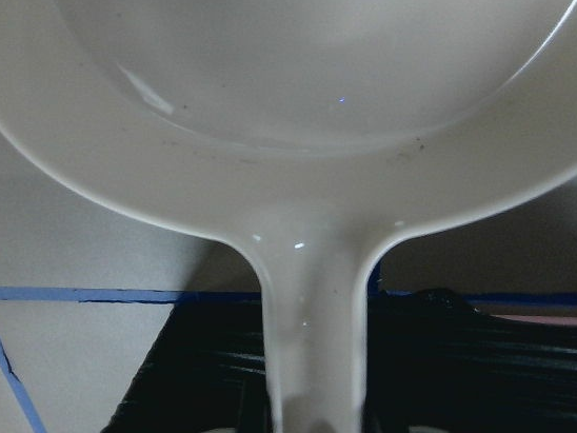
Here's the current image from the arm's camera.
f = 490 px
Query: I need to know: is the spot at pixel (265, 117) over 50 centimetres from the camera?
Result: No
